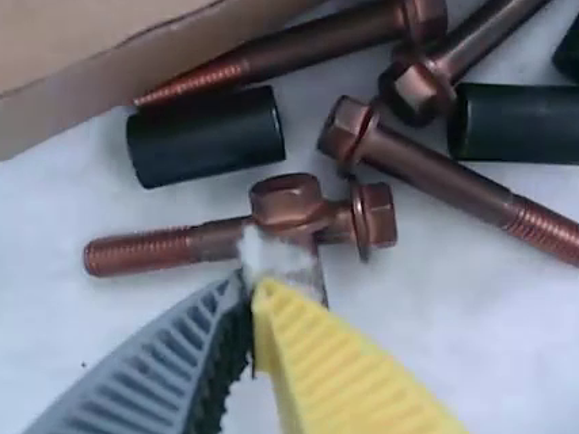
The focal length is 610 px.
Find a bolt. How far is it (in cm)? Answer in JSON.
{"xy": [285, 206], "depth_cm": 14.3}
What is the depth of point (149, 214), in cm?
16.3
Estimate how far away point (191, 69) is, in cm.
15.4
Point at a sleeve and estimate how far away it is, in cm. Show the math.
Pixel: (206, 134)
Edges: (128, 151), (280, 118)
Apparent size = sqrt((280 - 128)**2 + (151 - 118)**2) = 156 px
True size ~ 3.7 cm
Depth = focal length * true size / apparent size = 610 * 3.7 / 156 = 14.5 cm
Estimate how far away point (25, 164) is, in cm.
16.4
